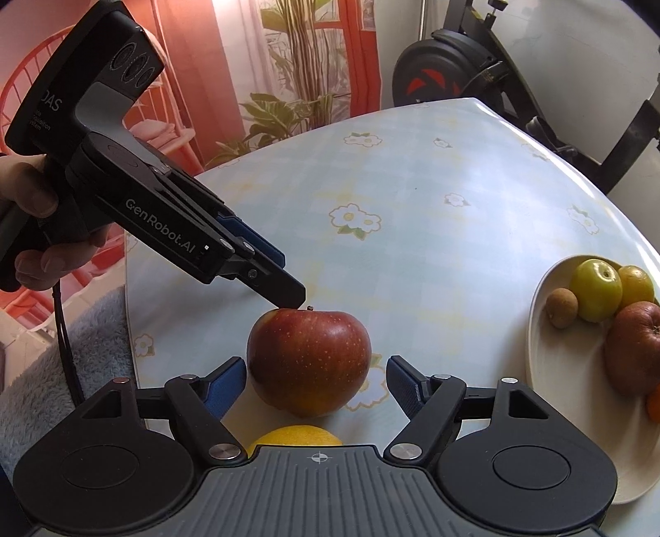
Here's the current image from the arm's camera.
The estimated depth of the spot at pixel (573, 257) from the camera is eighteen centimetres.
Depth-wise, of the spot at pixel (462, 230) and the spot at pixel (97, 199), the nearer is the spot at pixel (97, 199).
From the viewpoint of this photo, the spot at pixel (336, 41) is fifty-four centimetres away.
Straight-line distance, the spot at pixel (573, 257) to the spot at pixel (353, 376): twenty-one centimetres.
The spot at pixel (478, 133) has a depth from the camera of thirty-five centimetres.
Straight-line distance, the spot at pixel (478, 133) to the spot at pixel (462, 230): twenty-two centimetres.
